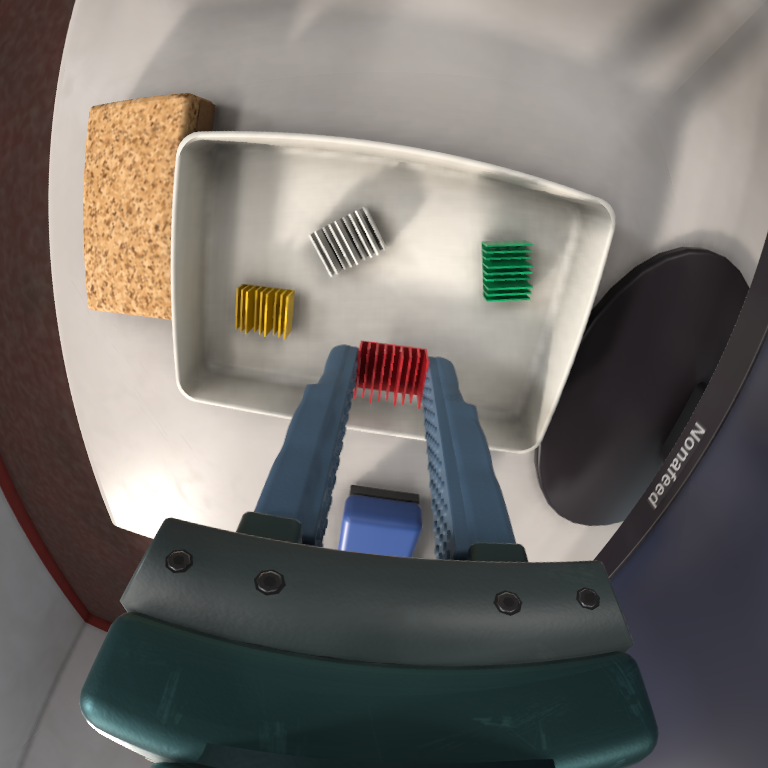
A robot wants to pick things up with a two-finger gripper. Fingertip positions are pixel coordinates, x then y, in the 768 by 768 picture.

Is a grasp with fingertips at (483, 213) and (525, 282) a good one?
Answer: No

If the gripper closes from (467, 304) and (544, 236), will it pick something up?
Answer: Yes

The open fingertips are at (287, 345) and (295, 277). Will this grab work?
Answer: Yes

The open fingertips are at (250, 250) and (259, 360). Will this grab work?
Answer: Yes

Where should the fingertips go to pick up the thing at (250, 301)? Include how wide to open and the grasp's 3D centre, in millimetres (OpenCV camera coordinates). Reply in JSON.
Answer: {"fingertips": [[264, 349], [269, 264]], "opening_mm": 45, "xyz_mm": [-60, -38, 194]}

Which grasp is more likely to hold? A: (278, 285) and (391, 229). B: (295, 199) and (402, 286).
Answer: B

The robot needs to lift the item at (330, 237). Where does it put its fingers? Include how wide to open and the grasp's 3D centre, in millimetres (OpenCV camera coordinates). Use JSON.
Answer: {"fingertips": [[327, 198], [370, 281]], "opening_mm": 45, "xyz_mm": [-16, -68, 177]}

